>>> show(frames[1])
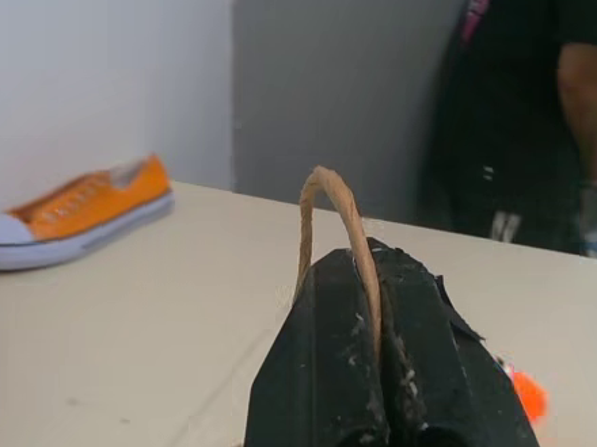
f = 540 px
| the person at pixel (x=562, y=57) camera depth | 78.8 cm |
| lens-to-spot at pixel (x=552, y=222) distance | 89.2 cm |
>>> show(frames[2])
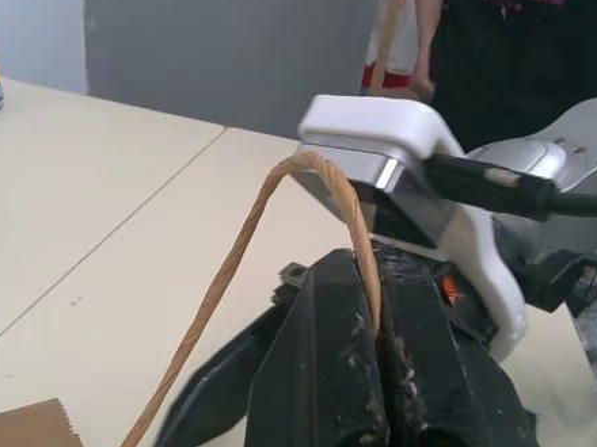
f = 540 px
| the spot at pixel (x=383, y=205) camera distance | 13.8 cm |
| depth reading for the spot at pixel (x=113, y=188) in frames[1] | 64.1 cm |
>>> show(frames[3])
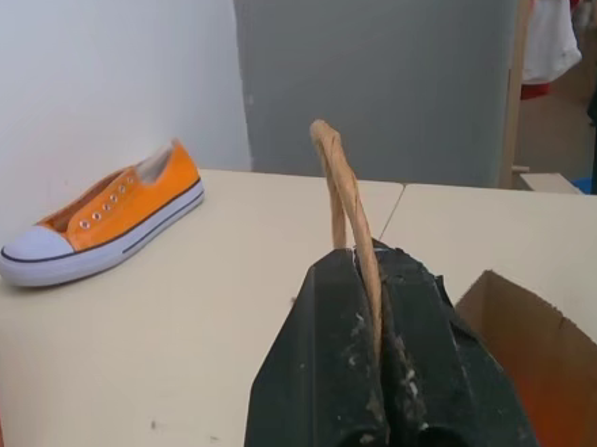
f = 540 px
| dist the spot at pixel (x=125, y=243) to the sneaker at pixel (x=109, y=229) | 2.0 cm |
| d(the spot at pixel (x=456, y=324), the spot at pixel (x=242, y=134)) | 92.5 cm |
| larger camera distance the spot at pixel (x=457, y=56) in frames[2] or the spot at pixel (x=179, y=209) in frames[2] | The spot at pixel (x=457, y=56) in frames[2] |
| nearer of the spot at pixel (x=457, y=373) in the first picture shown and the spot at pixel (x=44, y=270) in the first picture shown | The spot at pixel (x=457, y=373) in the first picture shown |
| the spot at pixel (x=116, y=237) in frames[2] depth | 42.4 cm |
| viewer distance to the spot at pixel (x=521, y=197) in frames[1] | 89.0 cm |
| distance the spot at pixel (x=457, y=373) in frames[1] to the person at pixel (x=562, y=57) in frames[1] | 86.3 cm |
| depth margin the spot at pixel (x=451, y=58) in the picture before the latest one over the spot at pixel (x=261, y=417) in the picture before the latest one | 89.6 cm |
